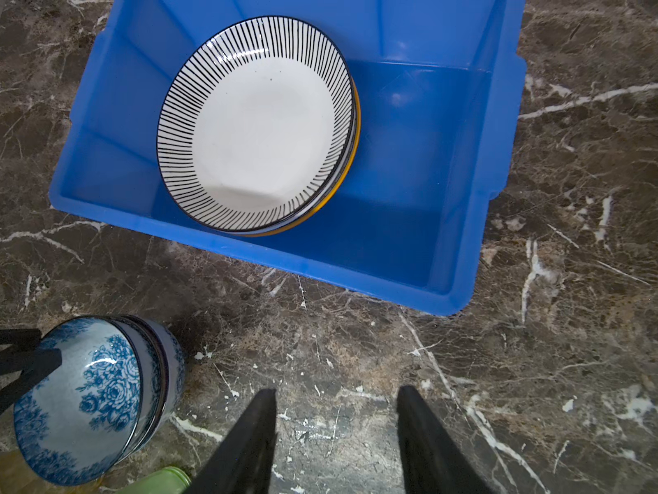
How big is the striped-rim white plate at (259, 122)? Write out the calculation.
Actual size ~ 20.2 cm
Edge pixels: (190, 215), (324, 34)
Size in the image = sqrt((324 - 190)**2 + (215 - 34)**2) = 225 px
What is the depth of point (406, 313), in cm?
26.6
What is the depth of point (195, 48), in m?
0.353
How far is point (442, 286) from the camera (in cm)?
19.9
